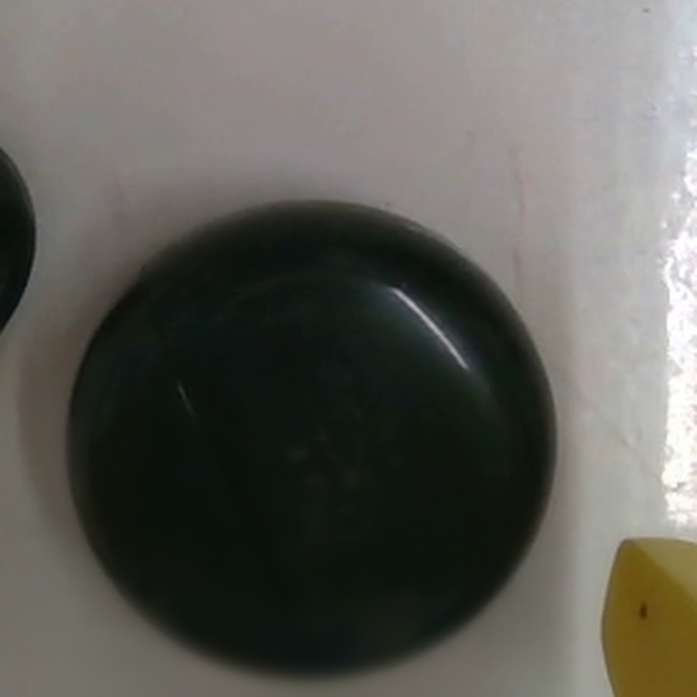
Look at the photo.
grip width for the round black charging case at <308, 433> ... 1.9 in
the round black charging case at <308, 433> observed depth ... 3.7 in
